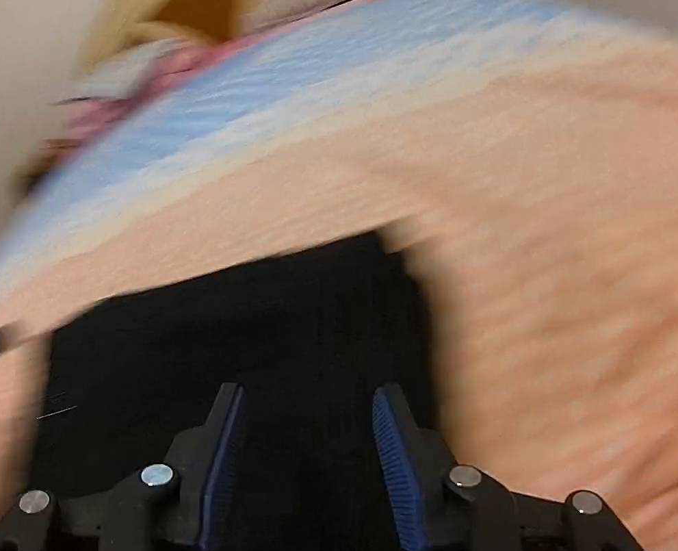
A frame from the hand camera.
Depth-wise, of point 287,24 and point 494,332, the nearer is point 494,332.
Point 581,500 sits 6.5 cm from the camera.
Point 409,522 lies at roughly 7.1 cm from the camera.
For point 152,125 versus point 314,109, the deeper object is point 152,125.
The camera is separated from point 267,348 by 21.2 cm.
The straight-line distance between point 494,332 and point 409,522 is 12.4 cm.
